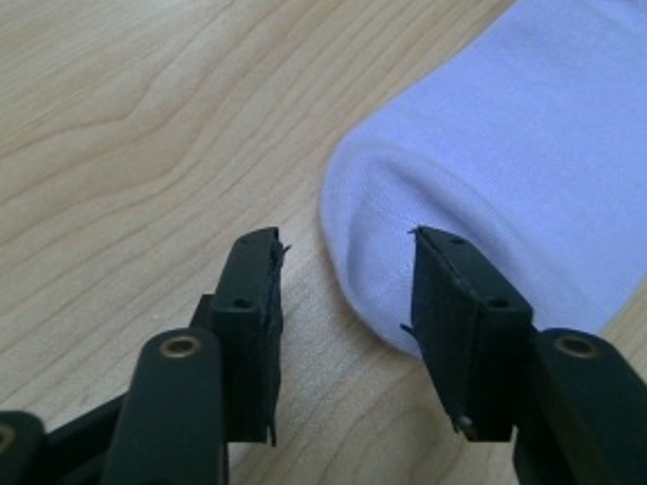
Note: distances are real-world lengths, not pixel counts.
How far are the point at [362, 142] and the point at [412, 369] from each other? -> 6.5cm
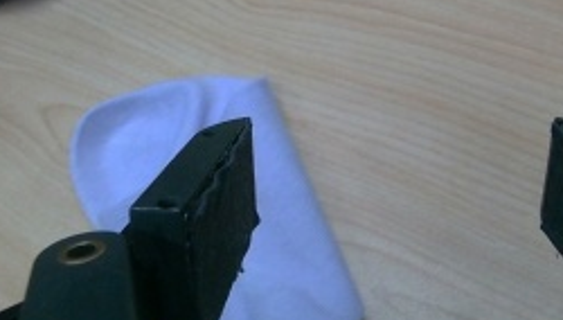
How far are the point at [5, 37] and the point at [131, 161] from each other? -> 11.5cm
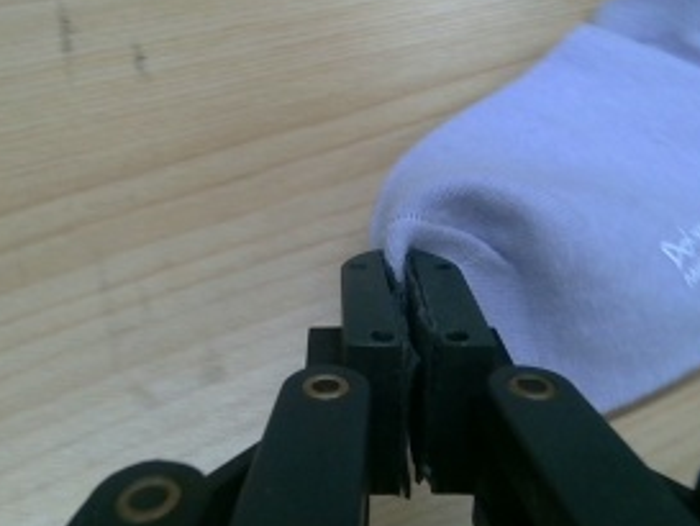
How far are the point at [196, 411] and the point at [370, 98] from each other? -> 10.0cm
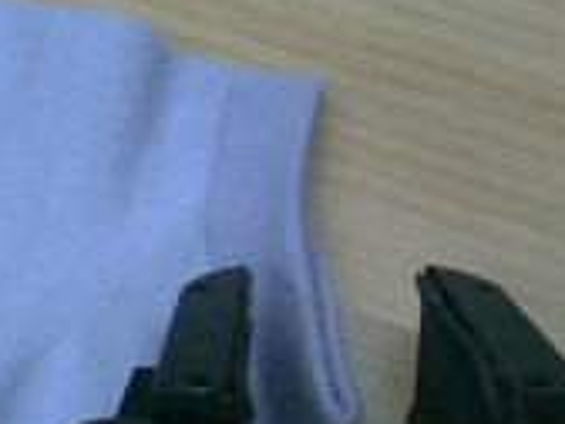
How far are the point at [270, 412] and the point at [502, 166] from each other? -> 6.3cm
